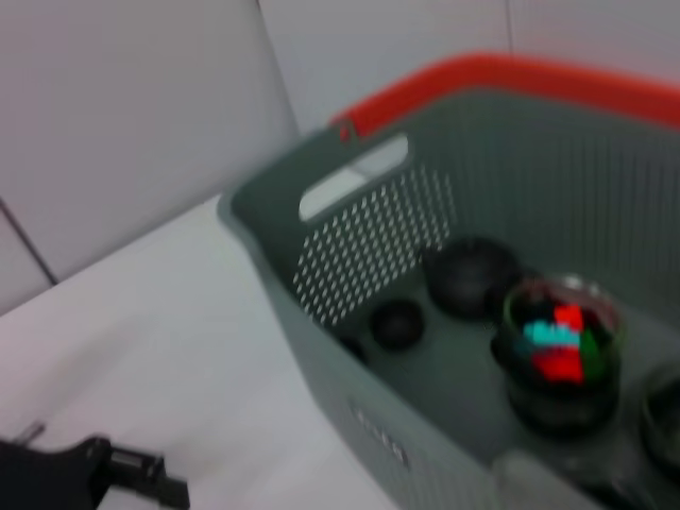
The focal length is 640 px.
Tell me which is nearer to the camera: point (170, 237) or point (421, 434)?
point (421, 434)

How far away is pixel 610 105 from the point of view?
44.2 centimetres

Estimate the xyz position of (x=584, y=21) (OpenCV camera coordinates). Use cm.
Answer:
(16.5, -16.3, 45.0)

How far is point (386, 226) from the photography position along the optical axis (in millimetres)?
558

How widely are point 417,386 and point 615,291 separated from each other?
0.593 feet

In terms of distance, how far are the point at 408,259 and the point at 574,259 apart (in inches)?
5.58

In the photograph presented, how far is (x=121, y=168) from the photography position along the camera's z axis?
78.2cm

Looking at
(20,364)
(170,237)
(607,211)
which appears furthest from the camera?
(170,237)

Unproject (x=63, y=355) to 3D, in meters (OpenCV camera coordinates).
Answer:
(-0.292, 0.102, 0.669)

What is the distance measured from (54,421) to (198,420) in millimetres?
148

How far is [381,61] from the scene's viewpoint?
0.660 meters

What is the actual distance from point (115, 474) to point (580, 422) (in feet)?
1.009

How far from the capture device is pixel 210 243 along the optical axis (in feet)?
2.493

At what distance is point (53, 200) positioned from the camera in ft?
2.481

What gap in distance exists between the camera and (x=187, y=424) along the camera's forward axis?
0.552m

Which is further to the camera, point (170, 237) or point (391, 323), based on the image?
point (170, 237)

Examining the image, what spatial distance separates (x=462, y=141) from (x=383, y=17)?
0.161 metres

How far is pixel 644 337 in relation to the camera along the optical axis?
1.653 feet

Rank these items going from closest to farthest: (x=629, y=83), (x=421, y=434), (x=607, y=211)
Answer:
(x=421, y=434), (x=629, y=83), (x=607, y=211)

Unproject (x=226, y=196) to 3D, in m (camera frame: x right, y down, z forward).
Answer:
(-0.082, -0.042, 0.442)

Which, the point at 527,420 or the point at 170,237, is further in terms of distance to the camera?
the point at 170,237

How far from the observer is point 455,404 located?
1.640 feet

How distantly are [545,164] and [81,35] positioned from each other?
507mm
